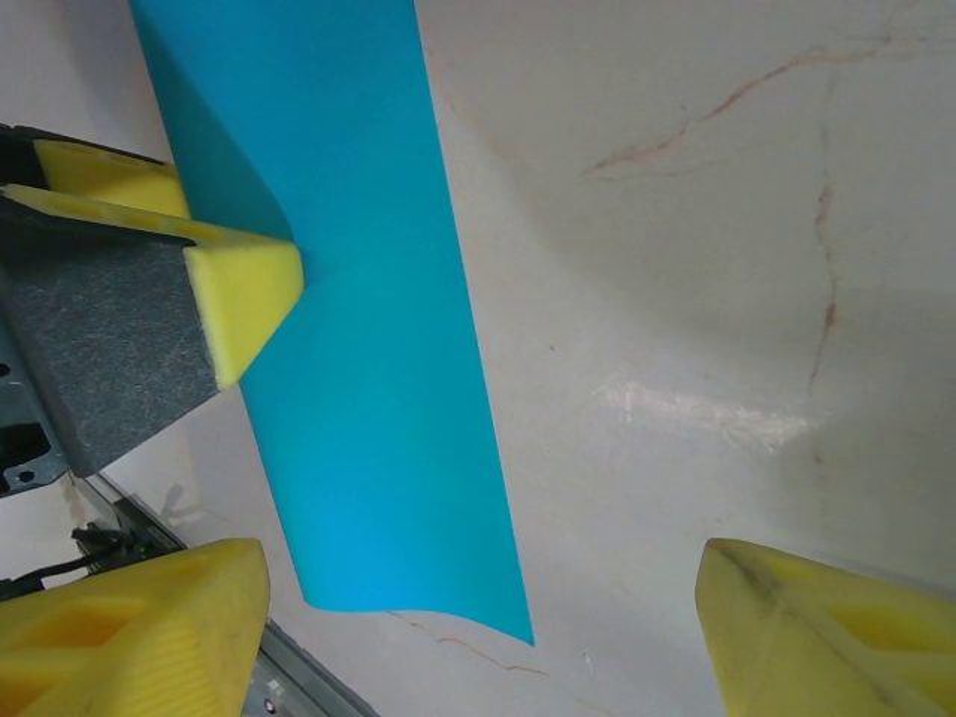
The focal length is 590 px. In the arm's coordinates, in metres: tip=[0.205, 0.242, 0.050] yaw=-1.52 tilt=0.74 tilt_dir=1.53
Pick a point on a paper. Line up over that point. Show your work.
Paper: pixel (359, 374)
Going straight down, the gripper lands at: (611, 466)
Offset right in the picture ≈ -0.079 m
Offset up in the picture ≈ -0.002 m
Picture right, in the arm's axes = (cos(yaw), sin(yaw)) = (cos(-1.52), sin(-1.52)) = (0.051, -0.999)
Picture up, in the arm's axes = (-sin(yaw), cos(yaw)) = (0.999, 0.051)
Move = offset right · picture right + offset up · picture up = -0.079 · (0.051, -0.999) + (-0.002) · (0.999, 0.051) = (-0.006, 0.079) m
Goal = tip + move = (0.205, 0.242) + (-0.006, 0.079) = (0.199, 0.321) m
Distance to move = √((-0.006)² + 0.079²) = 0.079 m
Lined up before the move (within 0.02 m)? 0.079 ≥ 0.02, so no
